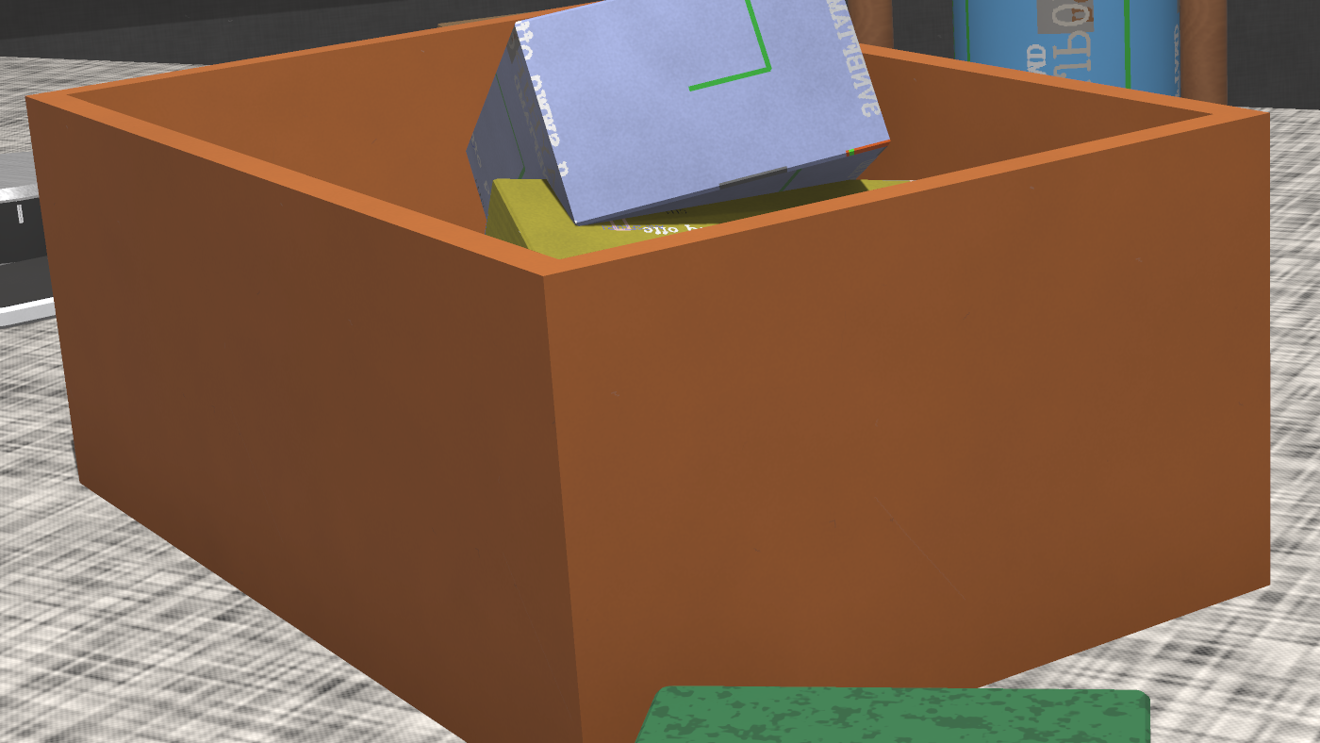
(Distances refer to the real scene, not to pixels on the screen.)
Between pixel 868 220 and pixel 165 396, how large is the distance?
242 millimetres

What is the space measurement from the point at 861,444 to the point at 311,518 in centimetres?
15.1

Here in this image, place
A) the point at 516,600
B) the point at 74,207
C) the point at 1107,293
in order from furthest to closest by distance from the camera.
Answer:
1. the point at 74,207
2. the point at 1107,293
3. the point at 516,600

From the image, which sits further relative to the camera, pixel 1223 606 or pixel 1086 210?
pixel 1223 606

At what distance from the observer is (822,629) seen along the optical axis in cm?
56.9

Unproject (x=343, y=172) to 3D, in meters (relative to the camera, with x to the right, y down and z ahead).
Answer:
(-0.099, -0.062, 0.807)

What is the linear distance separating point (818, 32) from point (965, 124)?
0.071 meters

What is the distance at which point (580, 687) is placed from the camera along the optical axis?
1.761 ft

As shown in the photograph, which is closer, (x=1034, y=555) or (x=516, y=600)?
(x=516, y=600)

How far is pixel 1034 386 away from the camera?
589 mm

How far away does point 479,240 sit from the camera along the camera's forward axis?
1.783 ft

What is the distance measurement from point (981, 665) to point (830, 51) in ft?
0.514

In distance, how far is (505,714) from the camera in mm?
569

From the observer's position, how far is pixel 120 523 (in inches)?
29.57

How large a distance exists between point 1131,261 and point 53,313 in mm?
513

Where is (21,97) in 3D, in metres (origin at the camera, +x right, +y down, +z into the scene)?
(-0.362, -0.155, 1.463)

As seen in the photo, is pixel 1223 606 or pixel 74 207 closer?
pixel 1223 606

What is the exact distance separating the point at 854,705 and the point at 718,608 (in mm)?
49

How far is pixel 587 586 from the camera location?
0.533 metres

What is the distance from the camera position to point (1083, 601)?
612 millimetres

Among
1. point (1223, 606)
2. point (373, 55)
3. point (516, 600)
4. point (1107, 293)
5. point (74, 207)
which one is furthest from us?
point (373, 55)

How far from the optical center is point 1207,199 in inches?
23.88

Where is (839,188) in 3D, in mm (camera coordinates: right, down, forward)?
(46, -47, 662)
